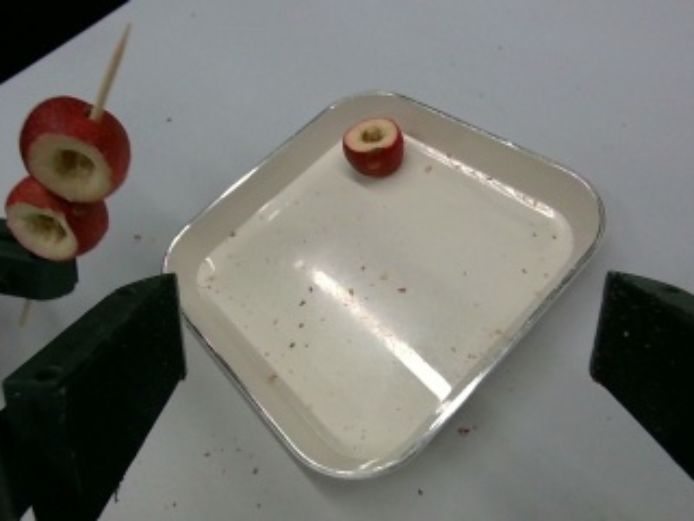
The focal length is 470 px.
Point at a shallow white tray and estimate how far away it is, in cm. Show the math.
Pixel: (369, 285)
Edge pixels: (245, 395), (501, 139)
Apparent span = sqrt((501 - 245)^2 + (395 - 139)^2) = 362 px
True span ≈ 15.1 cm
Distance = focal length * true span / apparent span = 470 * 15.1 / 362 = 19.6 cm
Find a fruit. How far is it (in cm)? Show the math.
Pixel: (371, 142)
Edge pixels: (343, 147), (402, 147)
Apparent span = 402 - 343 = 59 px
True span ≈ 2.8 cm
Distance = focal length * true span / apparent span = 470 * 2.8 / 59 = 22.3 cm
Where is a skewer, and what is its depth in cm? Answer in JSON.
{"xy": [96, 113], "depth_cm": 14.4}
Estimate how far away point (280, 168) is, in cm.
24.6
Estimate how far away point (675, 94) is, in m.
0.219
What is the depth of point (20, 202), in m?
0.151
